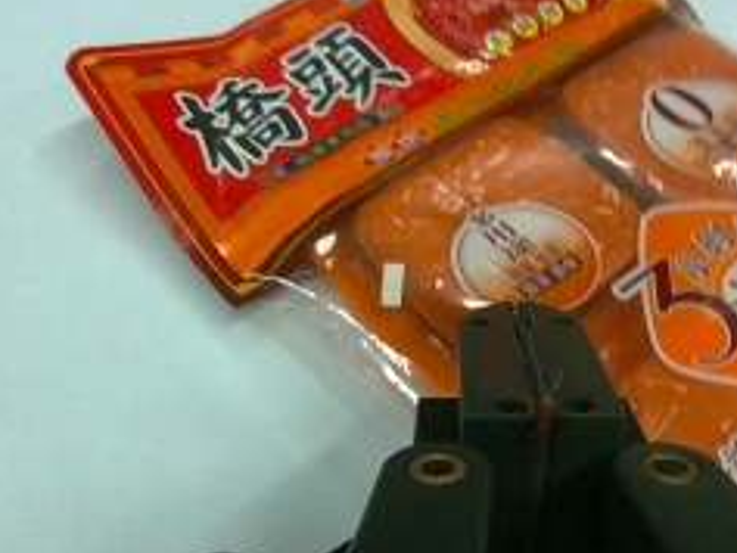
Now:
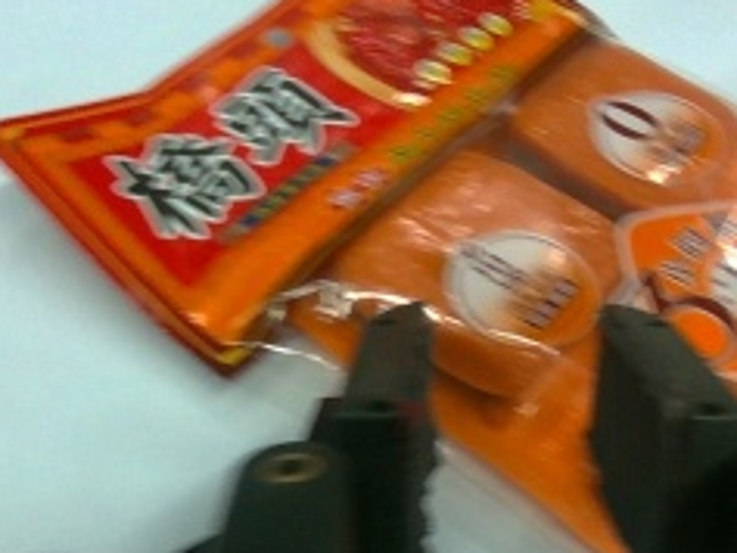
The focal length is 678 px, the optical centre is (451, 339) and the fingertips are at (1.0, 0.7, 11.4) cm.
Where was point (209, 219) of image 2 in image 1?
[252, 159]
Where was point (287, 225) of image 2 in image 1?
[321, 173]
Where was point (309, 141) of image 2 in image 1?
[359, 96]
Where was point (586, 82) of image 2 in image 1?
[648, 64]
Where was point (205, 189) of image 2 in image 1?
[254, 131]
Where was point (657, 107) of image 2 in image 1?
[718, 98]
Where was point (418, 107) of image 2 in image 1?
[473, 74]
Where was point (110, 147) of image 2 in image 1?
[178, 83]
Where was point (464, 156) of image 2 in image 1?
[505, 124]
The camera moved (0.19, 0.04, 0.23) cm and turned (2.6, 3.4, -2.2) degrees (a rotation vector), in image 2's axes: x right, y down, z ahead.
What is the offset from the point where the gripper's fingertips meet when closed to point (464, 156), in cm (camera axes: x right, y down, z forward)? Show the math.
Same point in image 1: (505, 124)
Lens distortion: small
Without the rotation = (505, 124) rotated by (-2.6, -3.4, 2.2) degrees = (472, 159)
Shift in x = 472 - 464 = 8 px, too small to triangulate
Depth ≈ 18.7 cm
Right of the camera = (x - centre x) · depth / focal length = (464 - 451) · 18.7 / 678 = 0.4 cm
Down from the camera = (y - centre y) · depth / focal length = (156 - 339) · 18.7 / 678 = -5.0 cm
Offset = (right, down, depth) - fingertips = (0.4, -5.0, 18.7) - (1.0, 0.7, 11.4) = (-0.6, -5.7, 7.3) cm
Between the fingers? no
